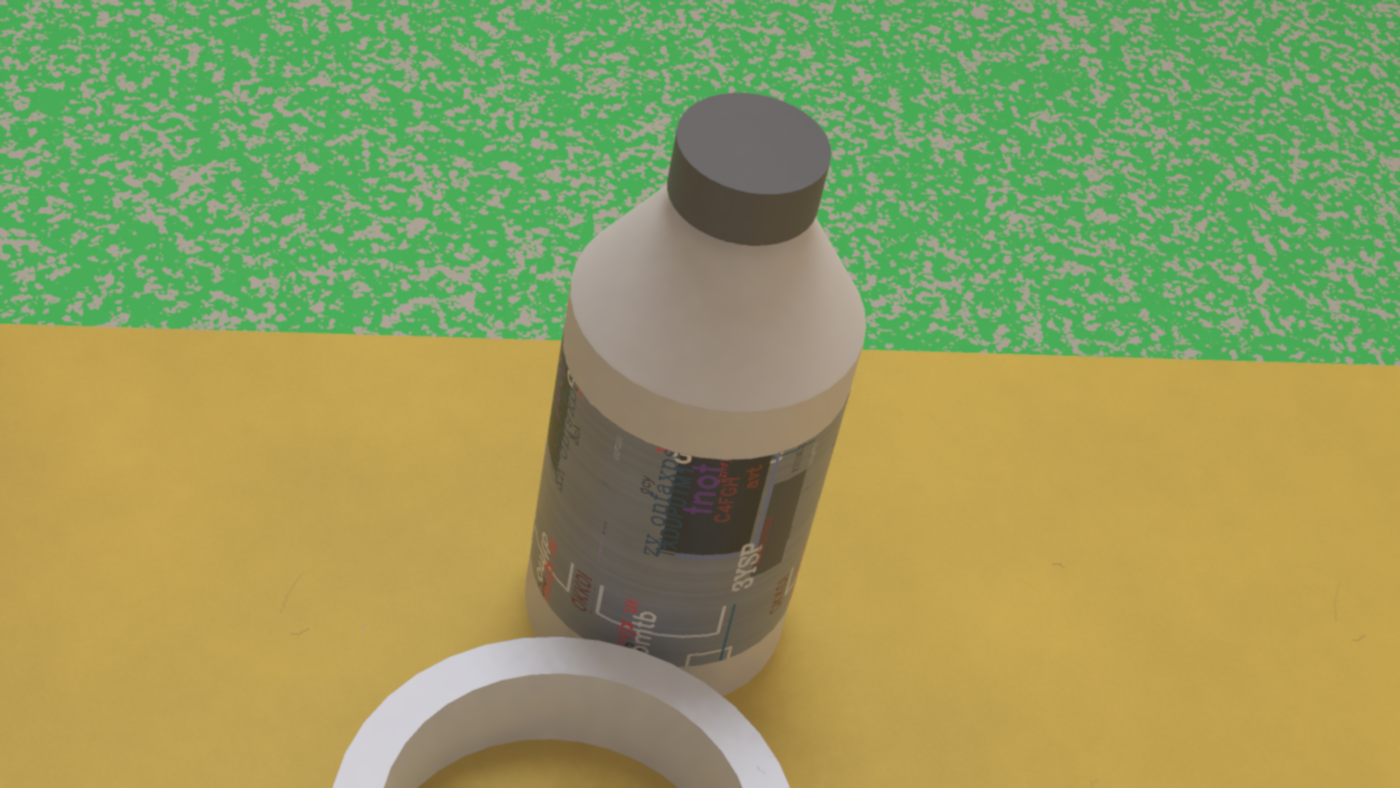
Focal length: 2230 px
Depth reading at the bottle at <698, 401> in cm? 43.4
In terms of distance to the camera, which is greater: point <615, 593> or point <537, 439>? point <537, 439>
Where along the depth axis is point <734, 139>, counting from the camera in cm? 42.5
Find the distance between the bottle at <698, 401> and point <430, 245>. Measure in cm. 140.6
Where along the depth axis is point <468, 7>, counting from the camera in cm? 204.8
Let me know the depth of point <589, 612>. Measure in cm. 48.7
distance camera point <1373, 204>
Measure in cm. 204.8
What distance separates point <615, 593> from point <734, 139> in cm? 10.8
